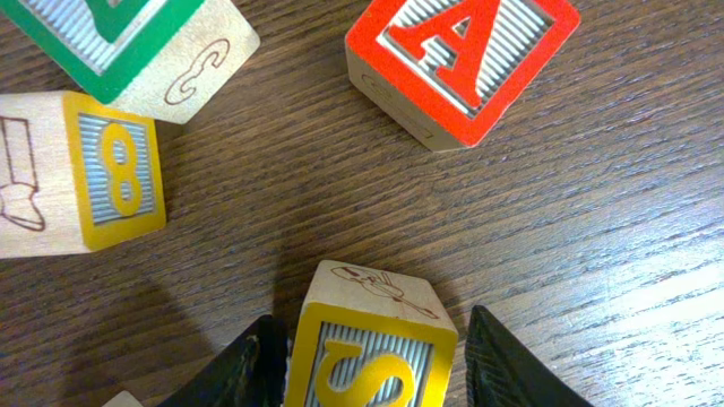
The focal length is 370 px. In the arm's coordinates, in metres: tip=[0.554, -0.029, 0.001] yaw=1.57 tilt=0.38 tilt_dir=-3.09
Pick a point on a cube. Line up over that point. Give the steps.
Cube: at (376, 343)
Going straight down, the gripper lands at: (358, 333)
Gap right in the image ≈ 0.004 m
Gap up in the image ≈ 0.009 m (measured parallel to the ground, though from here the point appears below the landing spot)
Image right, in the arm's axes = (cos(yaw), sin(yaw)) = (cos(1.57), sin(1.57)) = (0.001, 1.000)
Image up, in the arm's axes = (-sin(yaw), cos(yaw)) = (-1.000, 0.001)
Move = gap right × image right + gap up × image up = 0.004 × (0.001, 1.000) + 0.009 × (-1.000, 0.001) = (-0.009, 0.004) m
Goal = tip + move = (0.554, -0.029) + (-0.009, 0.004) = (0.545, -0.025) m
Distance to move = √((-0.009)² + 0.004²) = 0.010 m
Lined up before moving (within 0.02 m)? 0.010 < 0.02, so yes
